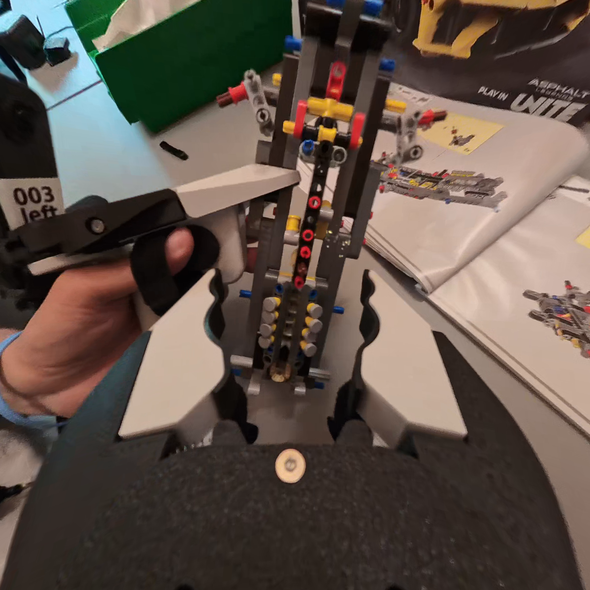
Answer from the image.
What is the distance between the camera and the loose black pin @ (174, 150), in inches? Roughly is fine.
14 inches
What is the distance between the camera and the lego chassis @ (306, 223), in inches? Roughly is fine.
5 inches
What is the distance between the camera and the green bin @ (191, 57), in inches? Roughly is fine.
13 inches
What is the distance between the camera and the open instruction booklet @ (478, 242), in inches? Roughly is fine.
8 inches
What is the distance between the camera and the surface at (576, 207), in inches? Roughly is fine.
9 inches
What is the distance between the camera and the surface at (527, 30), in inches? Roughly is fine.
9 inches
